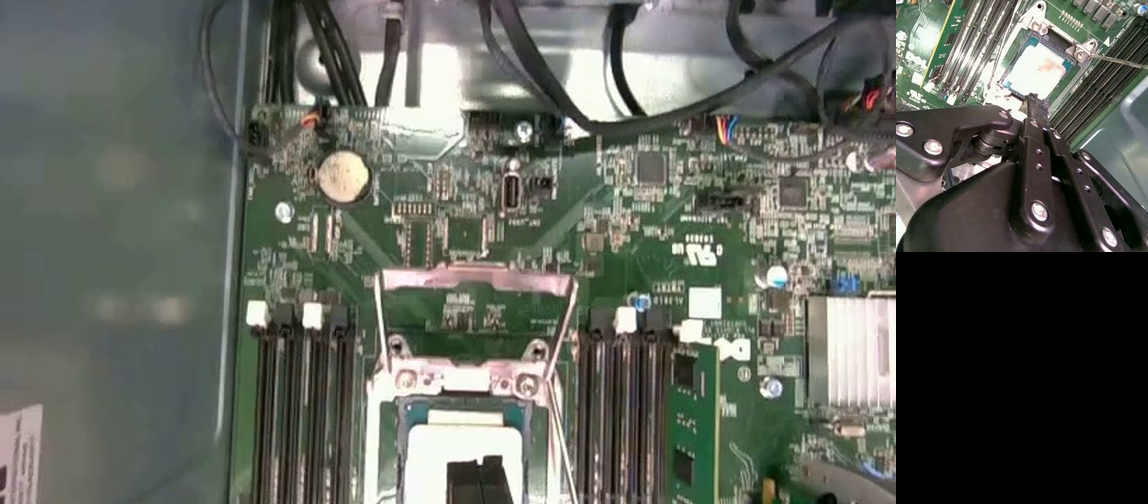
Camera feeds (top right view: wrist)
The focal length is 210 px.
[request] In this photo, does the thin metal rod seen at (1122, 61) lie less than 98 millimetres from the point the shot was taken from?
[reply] No.
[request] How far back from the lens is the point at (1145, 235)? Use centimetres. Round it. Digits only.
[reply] 8
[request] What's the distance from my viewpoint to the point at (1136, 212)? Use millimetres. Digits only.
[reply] 92
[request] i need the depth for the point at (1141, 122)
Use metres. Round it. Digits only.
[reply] 0.19
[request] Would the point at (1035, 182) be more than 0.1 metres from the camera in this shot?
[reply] No.
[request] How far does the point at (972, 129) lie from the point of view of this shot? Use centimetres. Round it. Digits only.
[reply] 9
